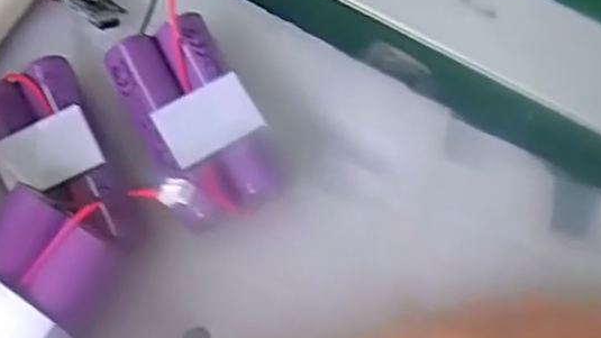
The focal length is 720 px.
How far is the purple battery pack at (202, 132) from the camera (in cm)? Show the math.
Endpoints: (161, 25), (252, 207)
True span ≈ 6.6 cm
Apparent span = √((252 - 161)² + (207 - 25)²) = 203 px
Depth = focal length · true span / apparent span = 720 · 6.6 / 203 = 23.4 cm
